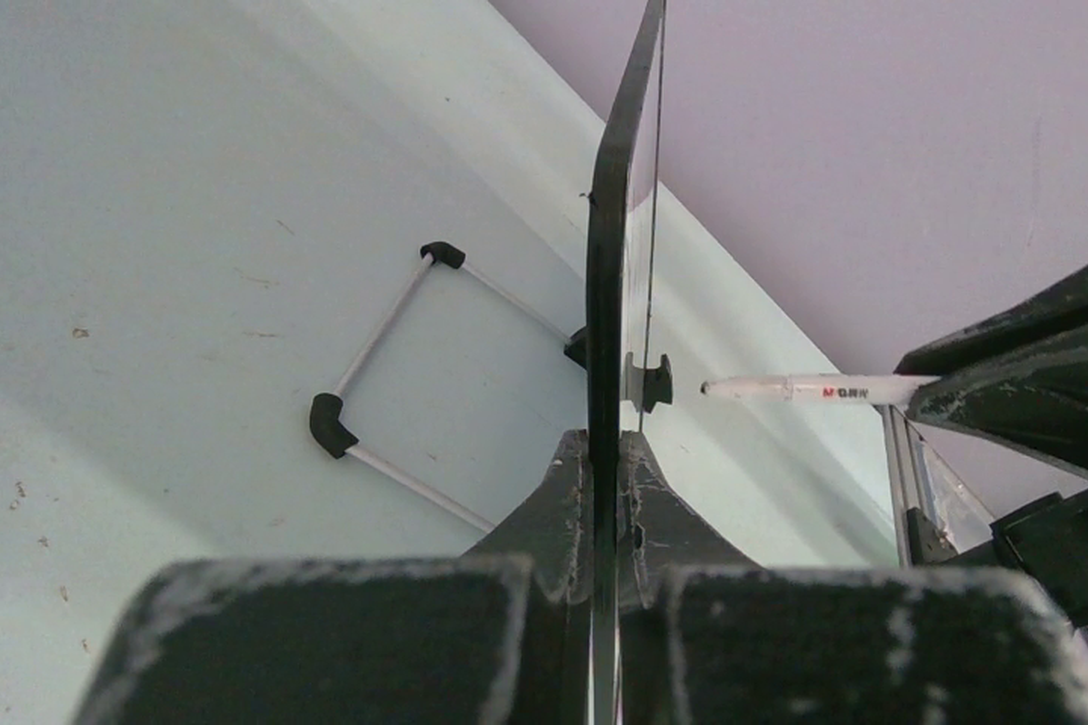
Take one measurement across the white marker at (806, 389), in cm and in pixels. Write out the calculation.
Physical size ≈ 7.3 cm
Opposite edges: (701, 389), (914, 389)
Apparent size = 914 - 701 = 213 px
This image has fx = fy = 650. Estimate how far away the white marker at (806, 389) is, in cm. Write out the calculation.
Distance from the camera = focal length * physical size / apparent size = 650 * 7.3 / 213 = 22.3 cm
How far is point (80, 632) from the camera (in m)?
0.17
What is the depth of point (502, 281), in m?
0.40
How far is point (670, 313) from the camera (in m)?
0.54
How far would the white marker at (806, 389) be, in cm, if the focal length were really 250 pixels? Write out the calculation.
Distance from the camera = focal length * physical size / apparent size = 250 * 7.3 / 213 = 8.6 cm
